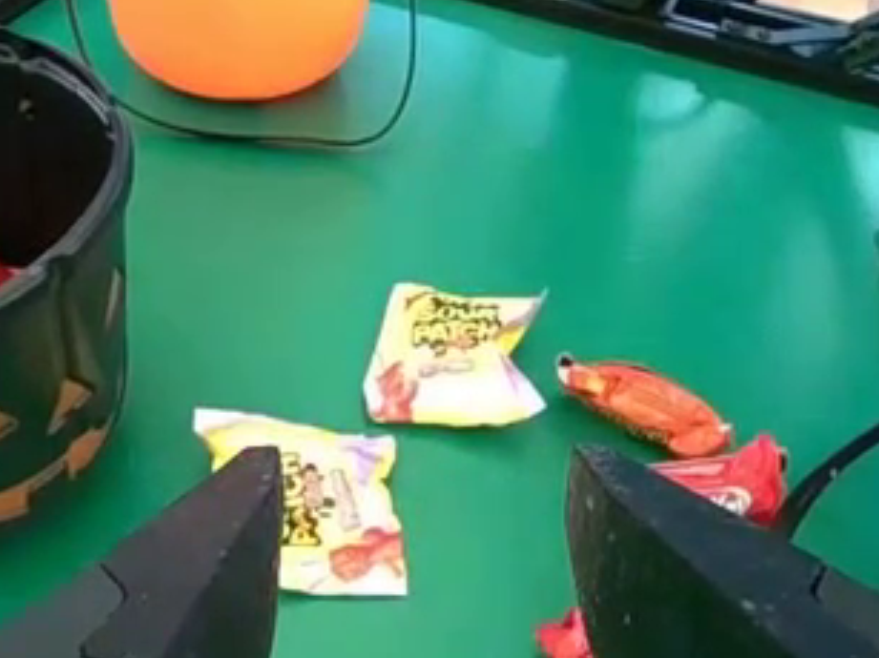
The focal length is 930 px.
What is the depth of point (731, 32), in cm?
60.5
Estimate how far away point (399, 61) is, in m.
0.59
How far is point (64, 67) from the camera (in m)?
0.33
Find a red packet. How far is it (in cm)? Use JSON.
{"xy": [551, 633], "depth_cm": 31.9}
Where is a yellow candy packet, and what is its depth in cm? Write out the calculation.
Position in the image: (342, 530)
Edge pixels: (296, 590), (303, 427)
Apparent span = sqrt((303 - 296)^2 + (590 - 427)^2) = 163 px
Real span ≈ 6.1 cm
Depth = focal length * real span / apparent span = 930 * 6.1 / 163 = 34.8 cm
